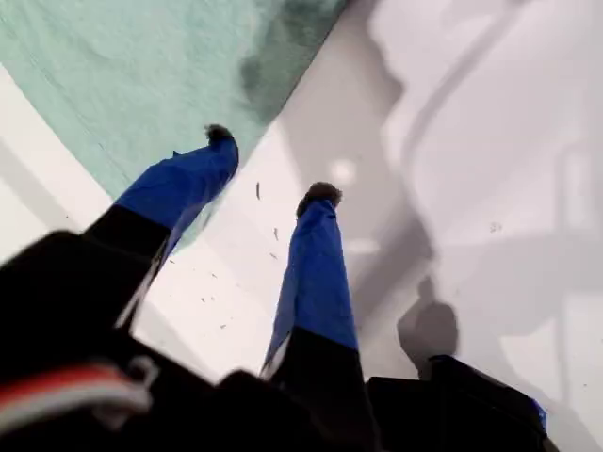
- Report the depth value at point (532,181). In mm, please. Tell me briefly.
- I'd say 212 mm.
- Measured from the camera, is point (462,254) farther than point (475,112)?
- Yes.
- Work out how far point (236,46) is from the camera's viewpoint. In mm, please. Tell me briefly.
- Its depth is about 225 mm.
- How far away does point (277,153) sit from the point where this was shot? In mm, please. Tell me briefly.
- About 249 mm from the camera.
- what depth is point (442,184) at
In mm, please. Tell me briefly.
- Somewhere near 225 mm.
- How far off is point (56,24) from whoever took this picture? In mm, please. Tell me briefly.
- Looks like 253 mm.
